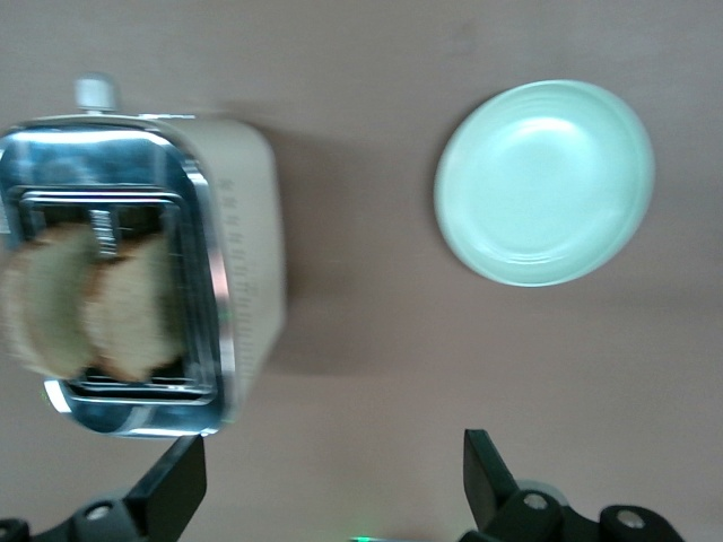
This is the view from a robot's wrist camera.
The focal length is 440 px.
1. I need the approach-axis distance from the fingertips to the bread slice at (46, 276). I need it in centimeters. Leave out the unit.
12.5
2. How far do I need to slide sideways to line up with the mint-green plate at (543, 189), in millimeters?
189 right
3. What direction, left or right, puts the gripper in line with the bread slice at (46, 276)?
left
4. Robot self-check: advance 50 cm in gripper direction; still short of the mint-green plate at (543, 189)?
Nope.
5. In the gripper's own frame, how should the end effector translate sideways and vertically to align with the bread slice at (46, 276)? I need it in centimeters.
19.9 left; 5.1 up
